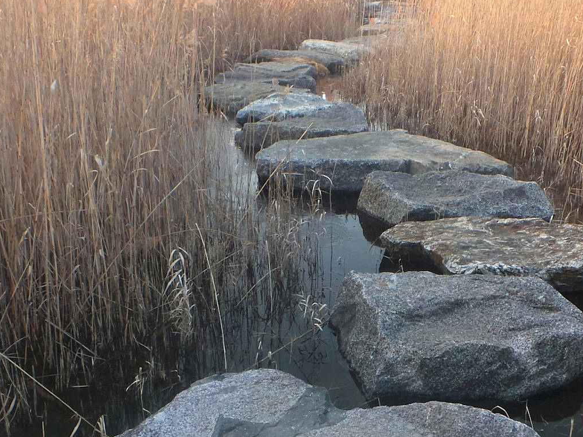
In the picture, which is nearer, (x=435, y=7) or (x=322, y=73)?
(x=435, y=7)

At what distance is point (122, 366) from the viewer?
6.57ft

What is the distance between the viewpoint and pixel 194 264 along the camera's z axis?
2.37 meters

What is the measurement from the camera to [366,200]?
3135mm

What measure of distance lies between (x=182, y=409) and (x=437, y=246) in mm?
1248

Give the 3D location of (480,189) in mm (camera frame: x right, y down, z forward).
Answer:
(821, -128, 3009)

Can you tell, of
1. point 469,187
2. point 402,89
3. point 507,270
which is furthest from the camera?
point 402,89

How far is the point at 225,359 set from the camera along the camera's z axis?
2026 millimetres

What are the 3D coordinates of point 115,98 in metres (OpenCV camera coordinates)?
(-0.54, -0.37, 2.18)

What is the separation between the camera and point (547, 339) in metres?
1.84

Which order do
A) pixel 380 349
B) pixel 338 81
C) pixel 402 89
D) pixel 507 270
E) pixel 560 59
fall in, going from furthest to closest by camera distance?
pixel 338 81
pixel 402 89
pixel 560 59
pixel 507 270
pixel 380 349

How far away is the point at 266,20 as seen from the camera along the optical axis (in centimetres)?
651

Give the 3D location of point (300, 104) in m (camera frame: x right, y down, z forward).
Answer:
(0.05, -0.72, 4.38)

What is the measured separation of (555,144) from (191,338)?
240 centimetres

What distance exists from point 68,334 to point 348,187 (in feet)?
5.79

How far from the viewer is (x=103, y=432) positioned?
1.61 meters

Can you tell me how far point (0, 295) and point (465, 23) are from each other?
3.46 meters

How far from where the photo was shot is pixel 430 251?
253 centimetres

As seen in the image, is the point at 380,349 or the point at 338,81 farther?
the point at 338,81

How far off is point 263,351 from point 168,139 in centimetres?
83

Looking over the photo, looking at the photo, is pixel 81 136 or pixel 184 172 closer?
pixel 81 136

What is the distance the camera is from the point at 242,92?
4.75 metres

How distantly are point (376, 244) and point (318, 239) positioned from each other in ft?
0.81
